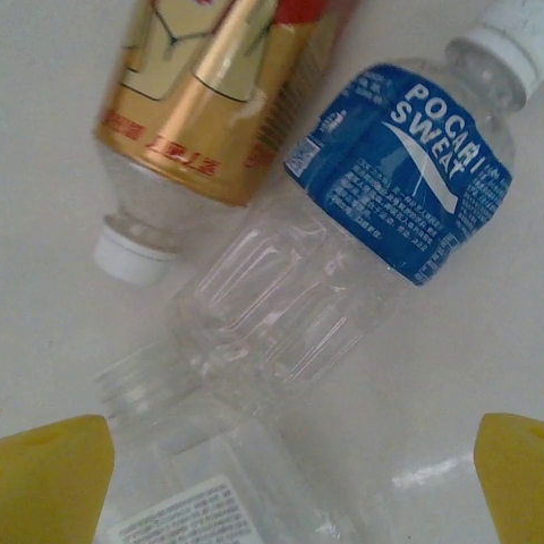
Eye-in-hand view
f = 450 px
### To put the white-capped bottle @ (376, 215) dead centre, is aiming the camera a bit more to the right the correct fix?
yes

### Of the white-capped bottle @ (376, 215) or the gold-and-red labelled bottle @ (201, 102), which would a left-moving sweep hit last?
the gold-and-red labelled bottle

### Which half of the photo would you search to find the white label @ (190, 519), right or left?
left

